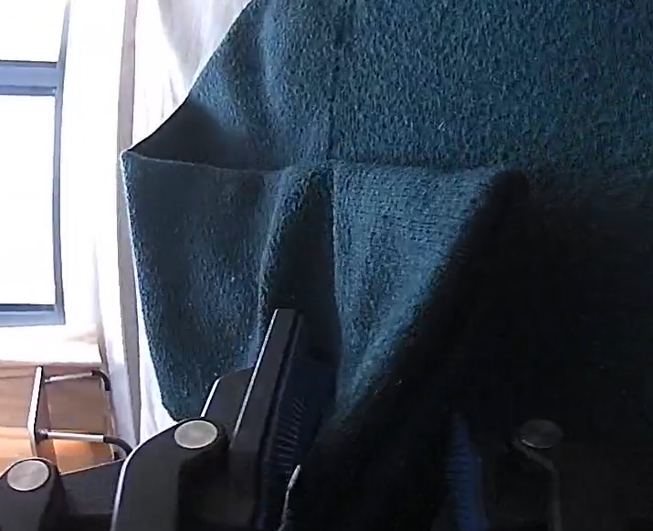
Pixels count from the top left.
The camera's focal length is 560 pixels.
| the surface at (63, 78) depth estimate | 2.233 m |
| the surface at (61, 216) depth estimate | 2.142 m |
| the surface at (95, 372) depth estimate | 1.991 m |
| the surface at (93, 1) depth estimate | 2.151 m |
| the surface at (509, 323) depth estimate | 0.115 m |
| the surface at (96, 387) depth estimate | 2.028 m |
